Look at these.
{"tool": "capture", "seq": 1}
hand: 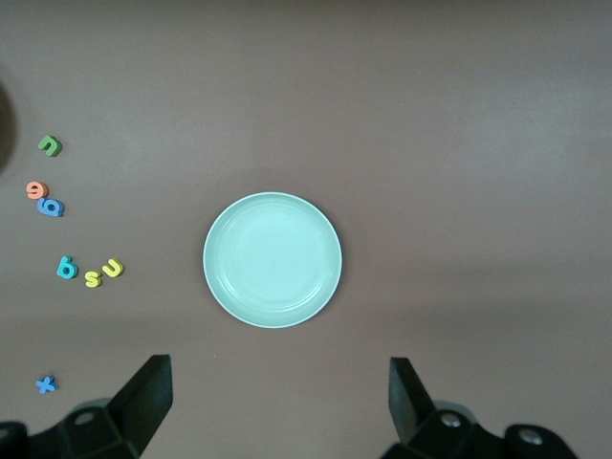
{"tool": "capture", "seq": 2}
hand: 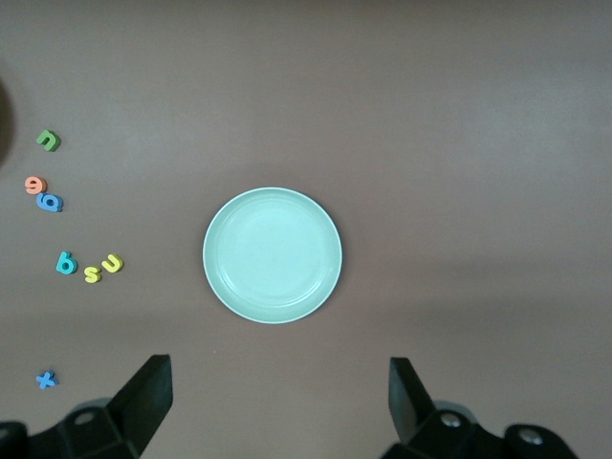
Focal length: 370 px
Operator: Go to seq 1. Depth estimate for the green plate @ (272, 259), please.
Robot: 55.2 cm
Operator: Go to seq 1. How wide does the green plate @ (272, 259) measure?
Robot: 20.1 cm
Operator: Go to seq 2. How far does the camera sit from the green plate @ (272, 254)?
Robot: 55.0 cm
